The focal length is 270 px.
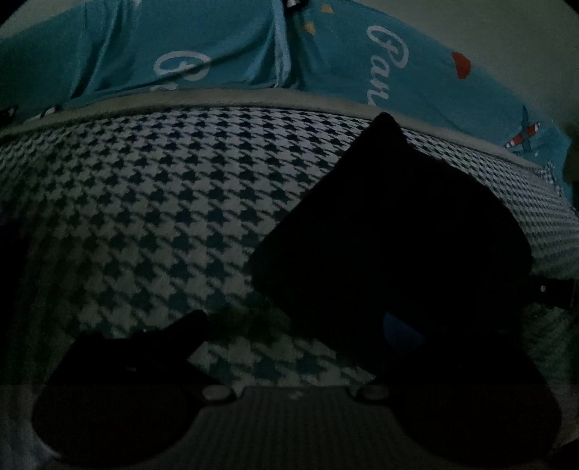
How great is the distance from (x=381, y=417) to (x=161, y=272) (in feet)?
0.495

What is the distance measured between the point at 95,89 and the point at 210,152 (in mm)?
228

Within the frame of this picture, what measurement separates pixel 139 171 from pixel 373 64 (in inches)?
13.74

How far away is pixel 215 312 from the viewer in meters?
0.151

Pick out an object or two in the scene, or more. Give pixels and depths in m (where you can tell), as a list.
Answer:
- folded garment [391, 231]
- houndstooth bed cover [145, 203]: 0.183 m
- teal sheet [217, 43]: 0.262 m

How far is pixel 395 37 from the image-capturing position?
0.299 m

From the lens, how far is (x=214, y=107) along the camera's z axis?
28.8cm

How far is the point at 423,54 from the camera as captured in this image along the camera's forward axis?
1.058ft

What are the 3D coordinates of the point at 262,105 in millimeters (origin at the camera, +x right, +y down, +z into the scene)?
(-44, -176, 304)

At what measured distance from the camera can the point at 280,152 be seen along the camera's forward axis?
0.251m

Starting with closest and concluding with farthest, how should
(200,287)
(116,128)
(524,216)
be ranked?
(200,287) < (116,128) < (524,216)

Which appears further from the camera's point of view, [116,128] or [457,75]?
[457,75]

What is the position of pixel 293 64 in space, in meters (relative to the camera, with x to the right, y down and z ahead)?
(-0.004, -0.240, 0.298)

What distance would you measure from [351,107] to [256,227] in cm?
26.3

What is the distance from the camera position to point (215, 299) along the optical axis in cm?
15.6

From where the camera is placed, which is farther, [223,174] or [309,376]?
[223,174]

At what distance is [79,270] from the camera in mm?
138

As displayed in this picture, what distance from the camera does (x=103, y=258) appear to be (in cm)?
14.9
